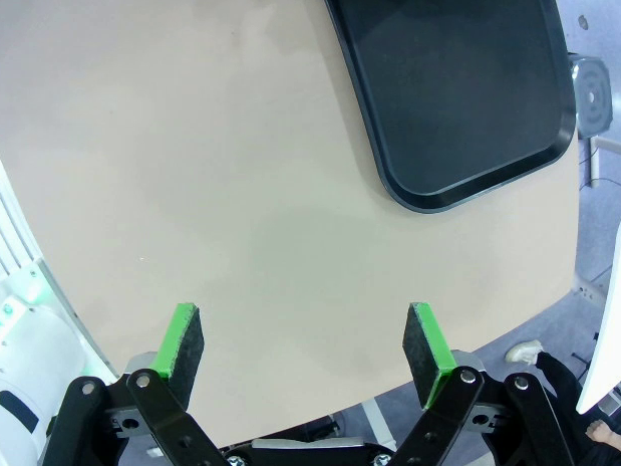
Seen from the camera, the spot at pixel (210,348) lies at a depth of 0.346 meters.
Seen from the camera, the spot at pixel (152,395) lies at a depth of 0.080 meters.
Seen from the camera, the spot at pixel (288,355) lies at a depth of 0.368 meters.
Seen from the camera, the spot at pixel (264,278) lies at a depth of 0.331 meters.
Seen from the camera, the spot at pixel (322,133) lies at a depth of 0.295 meters.
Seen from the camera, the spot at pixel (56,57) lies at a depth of 0.222 meters.
